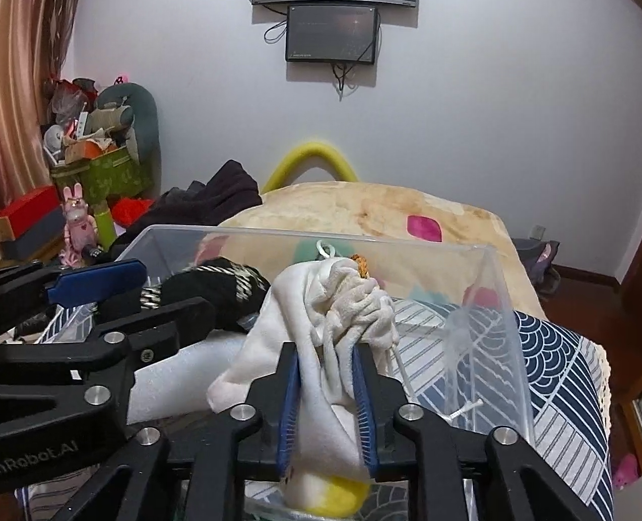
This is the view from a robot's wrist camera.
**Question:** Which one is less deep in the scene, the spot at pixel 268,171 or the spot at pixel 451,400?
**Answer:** The spot at pixel 268,171 and the spot at pixel 451,400 differ in depth, and the closer of them is the spot at pixel 451,400.

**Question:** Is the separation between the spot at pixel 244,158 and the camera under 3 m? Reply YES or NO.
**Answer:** YES

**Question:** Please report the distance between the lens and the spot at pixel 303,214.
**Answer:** Looking through the camera, the spot at pixel 303,214 is about 0.633 m away.

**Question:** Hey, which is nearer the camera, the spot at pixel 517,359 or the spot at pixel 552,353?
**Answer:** Of the spot at pixel 517,359 and the spot at pixel 552,353, the camera is closer to the spot at pixel 517,359.

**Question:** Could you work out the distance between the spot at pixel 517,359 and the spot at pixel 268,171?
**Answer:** The Euclidean distance from the spot at pixel 517,359 to the spot at pixel 268,171 measures 1.595 m.

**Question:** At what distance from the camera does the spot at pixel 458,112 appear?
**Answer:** The distance from the camera to the spot at pixel 458,112 comes out to 1.247 m.

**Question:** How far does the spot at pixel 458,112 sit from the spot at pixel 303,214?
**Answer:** In the real scene, the spot at pixel 303,214 and the spot at pixel 458,112 are separated by 1.100 m, point to point.

